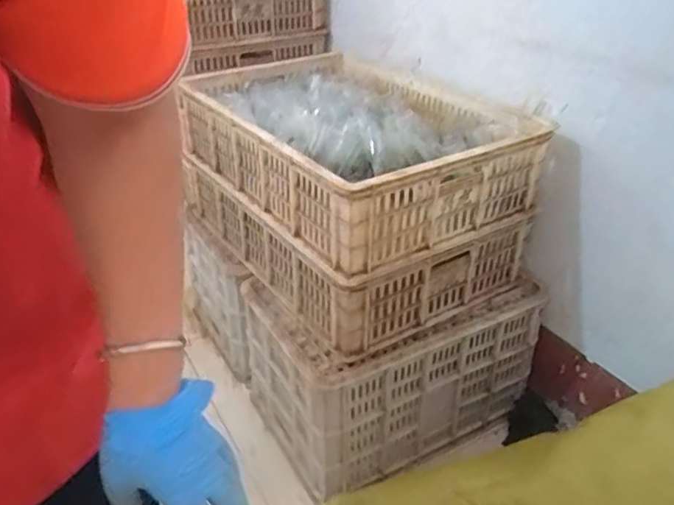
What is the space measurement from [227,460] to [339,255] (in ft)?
1.436

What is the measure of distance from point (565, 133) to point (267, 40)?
83.8 cm

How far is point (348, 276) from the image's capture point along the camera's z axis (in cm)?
87.2

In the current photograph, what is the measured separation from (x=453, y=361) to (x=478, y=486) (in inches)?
12.17

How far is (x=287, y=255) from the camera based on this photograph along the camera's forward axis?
1002 mm

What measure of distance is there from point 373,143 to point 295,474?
644 mm

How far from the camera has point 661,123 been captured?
2.660ft

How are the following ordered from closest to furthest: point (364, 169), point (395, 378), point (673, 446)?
point (673, 446) → point (395, 378) → point (364, 169)

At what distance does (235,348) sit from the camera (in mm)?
1300

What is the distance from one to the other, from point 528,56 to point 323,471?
814mm

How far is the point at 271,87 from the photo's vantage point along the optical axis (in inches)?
49.96

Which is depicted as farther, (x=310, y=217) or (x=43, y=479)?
(x=310, y=217)

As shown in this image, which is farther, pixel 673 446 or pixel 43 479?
pixel 673 446

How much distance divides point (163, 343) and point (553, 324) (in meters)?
0.935

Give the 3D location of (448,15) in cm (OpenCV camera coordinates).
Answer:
(22.9, -48.7, 121.6)

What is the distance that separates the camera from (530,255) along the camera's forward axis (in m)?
1.141

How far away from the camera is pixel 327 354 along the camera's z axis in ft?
3.199

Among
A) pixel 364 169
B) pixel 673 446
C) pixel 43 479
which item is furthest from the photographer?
pixel 364 169

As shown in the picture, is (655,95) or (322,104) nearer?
(655,95)

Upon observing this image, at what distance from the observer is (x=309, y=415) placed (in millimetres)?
1005

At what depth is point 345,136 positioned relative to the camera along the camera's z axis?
118.3cm

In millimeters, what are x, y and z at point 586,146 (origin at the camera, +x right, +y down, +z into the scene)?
(428, -182, 1017)

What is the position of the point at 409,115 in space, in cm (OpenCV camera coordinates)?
(14.5, -27.4, 117.9)
